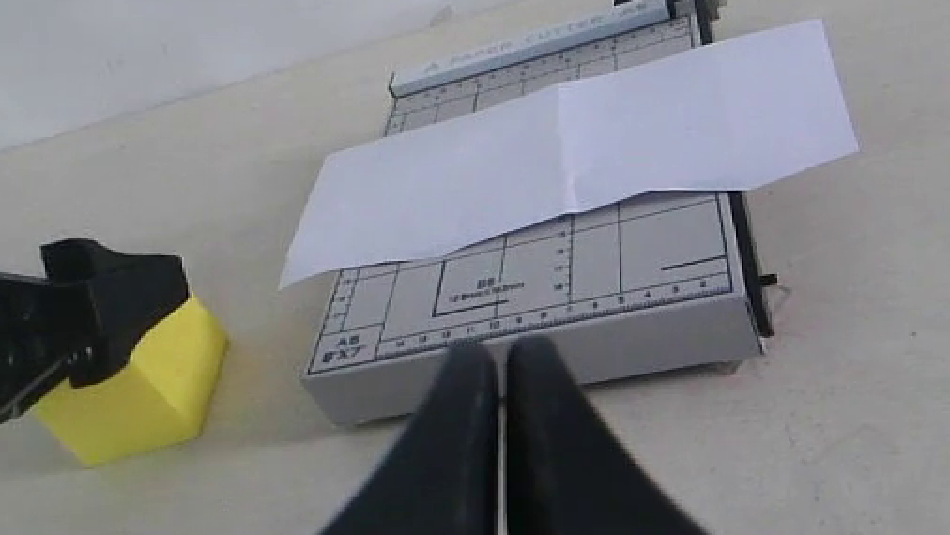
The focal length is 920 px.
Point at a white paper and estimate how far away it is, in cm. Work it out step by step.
Location: (738, 113)
Edge pixels: (297, 230), (840, 88)
Apparent size = sqrt((840 - 297)^2 + (230 - 88)^2) = 561 px
Real size ≈ 26.1 cm
Depth = focal length * real size / apparent size = 920 * 26.1 / 561 = 42.8 cm
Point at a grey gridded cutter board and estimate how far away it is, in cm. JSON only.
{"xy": [635, 282], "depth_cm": 34.0}
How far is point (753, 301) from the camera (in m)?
0.32
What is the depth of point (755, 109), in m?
0.39
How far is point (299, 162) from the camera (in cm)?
59.4
